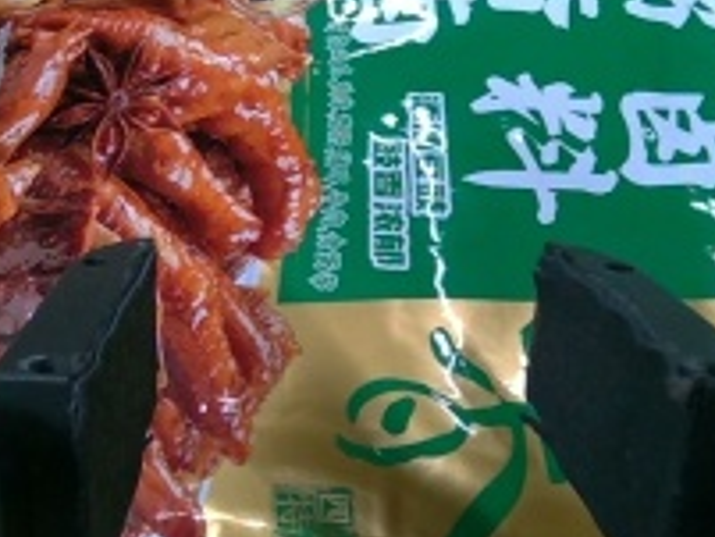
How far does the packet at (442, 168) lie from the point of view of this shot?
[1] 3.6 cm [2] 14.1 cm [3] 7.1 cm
[2]
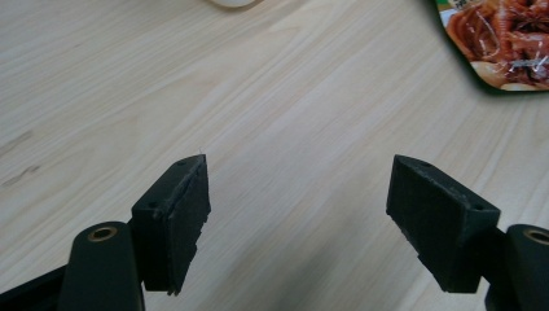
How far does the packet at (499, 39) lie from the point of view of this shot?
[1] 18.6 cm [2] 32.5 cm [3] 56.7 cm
[1]
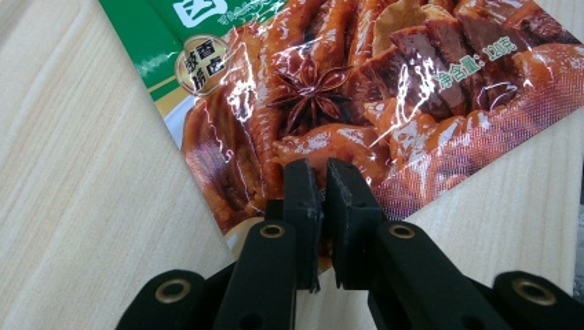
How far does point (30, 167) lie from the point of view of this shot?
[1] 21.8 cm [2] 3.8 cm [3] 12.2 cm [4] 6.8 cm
[3]
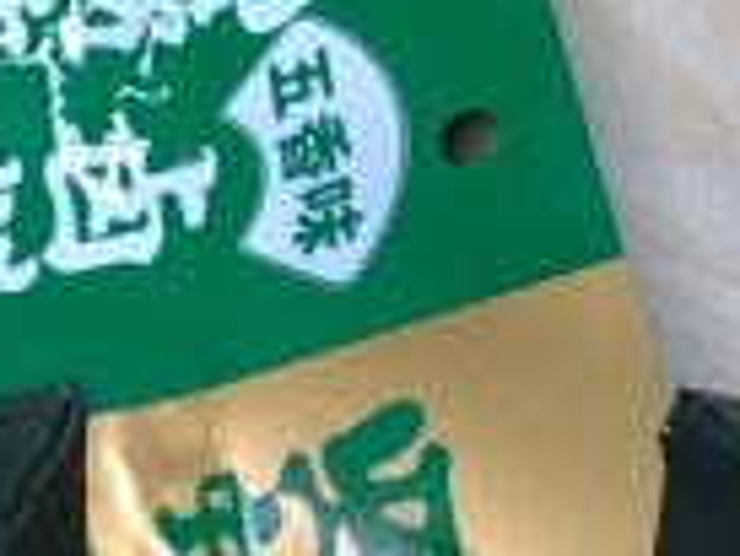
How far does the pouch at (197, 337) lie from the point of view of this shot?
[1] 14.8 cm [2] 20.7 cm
[1]
